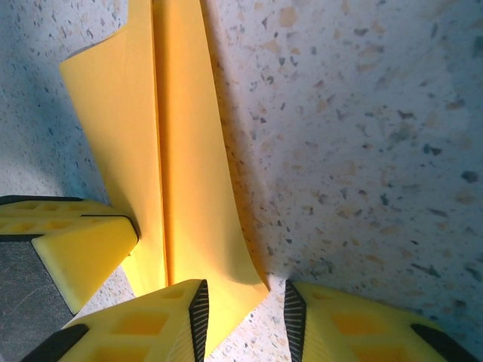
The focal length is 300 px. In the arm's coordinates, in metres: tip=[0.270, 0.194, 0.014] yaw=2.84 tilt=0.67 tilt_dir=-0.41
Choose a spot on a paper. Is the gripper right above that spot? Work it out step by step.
Paper: at (111, 78)
Spot straight below the gripper: (260, 280)
Error right in the image ≈ -0.070 m
Error up in the image ≈ 0.062 m
Image right, in the arm's axes = (cos(yaw), sin(yaw)) = (cos(2.84), sin(2.84)) = (-0.955, 0.297)
Image up, in the arm's axes = (-sin(yaw), cos(yaw)) = (-0.297, -0.955)
Move = error right × image right + error up × image up = -0.070 × (-0.955, 0.297) + 0.062 × (-0.297, -0.955) = (0.048, -0.080) m
Goal = tip + move = (0.270, 0.194) + (0.048, -0.080) = (0.318, 0.114) m
Length of the move = √(0.048² + (-0.080)²) = 0.093 m
Lined up (within 0.02 m)? 0.093 ≥ 0.02, so no
